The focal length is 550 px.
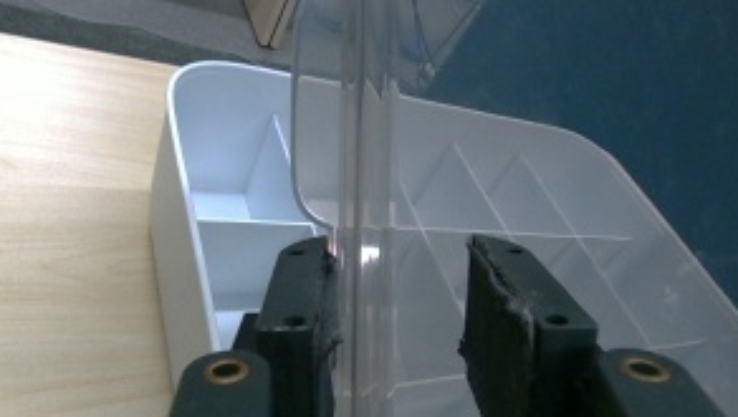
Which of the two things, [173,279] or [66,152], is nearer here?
[173,279]

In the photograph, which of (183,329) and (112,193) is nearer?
(183,329)

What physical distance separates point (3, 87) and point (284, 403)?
11.72 inches

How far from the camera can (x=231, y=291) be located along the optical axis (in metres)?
0.254

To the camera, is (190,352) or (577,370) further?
(190,352)

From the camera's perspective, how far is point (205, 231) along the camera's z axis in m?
0.218

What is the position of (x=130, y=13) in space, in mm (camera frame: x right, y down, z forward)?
(-619, -502, 1425)

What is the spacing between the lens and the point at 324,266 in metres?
0.095

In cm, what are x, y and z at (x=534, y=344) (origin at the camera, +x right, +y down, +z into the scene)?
(2.3, 1.9, 7.4)

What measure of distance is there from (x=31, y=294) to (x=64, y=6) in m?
1.345

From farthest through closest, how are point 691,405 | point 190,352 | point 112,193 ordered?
1. point 112,193
2. point 190,352
3. point 691,405

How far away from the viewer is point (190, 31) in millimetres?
1512

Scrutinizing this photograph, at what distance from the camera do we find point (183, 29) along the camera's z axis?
1.500m

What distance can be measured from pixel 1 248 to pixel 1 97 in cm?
9.9

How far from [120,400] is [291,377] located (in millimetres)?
173

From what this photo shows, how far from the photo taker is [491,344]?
0.088 meters

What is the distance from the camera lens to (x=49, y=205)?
0.255 meters

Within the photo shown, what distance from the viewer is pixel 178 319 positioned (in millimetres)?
209

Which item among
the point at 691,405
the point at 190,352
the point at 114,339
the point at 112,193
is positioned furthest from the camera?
the point at 112,193

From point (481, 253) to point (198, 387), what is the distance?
5.6cm

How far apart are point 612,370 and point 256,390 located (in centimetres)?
4.4

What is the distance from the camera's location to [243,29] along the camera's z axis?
165.4 centimetres

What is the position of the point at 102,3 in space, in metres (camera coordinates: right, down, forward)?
(-0.678, -0.519, 1.397)
